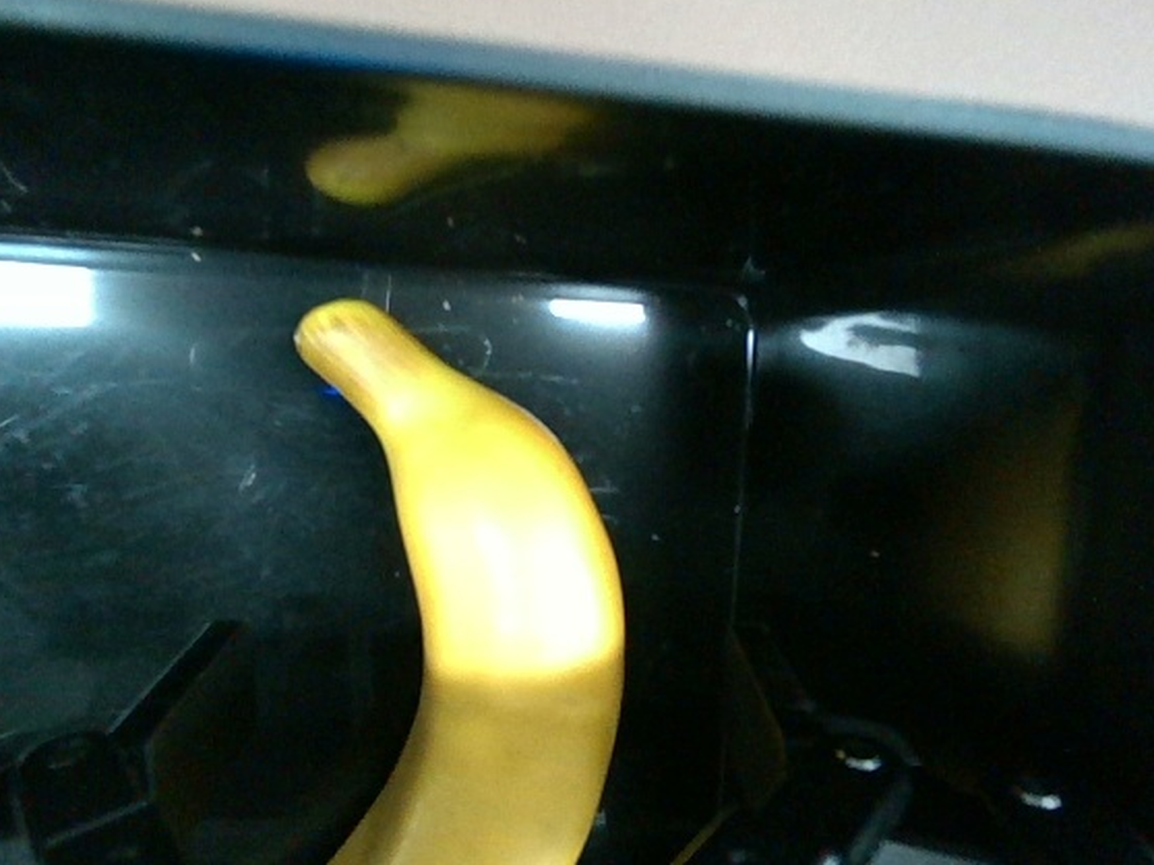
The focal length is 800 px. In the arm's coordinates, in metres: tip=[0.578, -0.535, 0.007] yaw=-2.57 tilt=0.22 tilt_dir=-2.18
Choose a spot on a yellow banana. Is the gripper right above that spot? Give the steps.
Yellow banana: at (493, 597)
Spot straight below the gripper: (489, 680)
Offset right in the picture ≈ -0.003 m
Offset up in the picture ≈ 0.025 m
Picture right, in the arm's axes = (cos(yaw), sin(yaw)) = (cos(-2.57), sin(-2.57)) = (-0.841, -0.541)
Picture up, in the arm's axes = (-sin(yaw), cos(yaw)) = (0.541, -0.841)
Move = offset right × picture right + offset up × picture up = -0.003 × (-0.841, -0.541) + 0.025 × (0.541, -0.841) = (0.016, -0.019) m
Target = tip + move = (0.578, -0.535) + (0.016, -0.019) = (0.594, -0.554) m
Distance to move = √(0.016² + (-0.019)²) = 0.025 m
Lined up (within 0.02 m)? 0.025 ≥ 0.02, so no
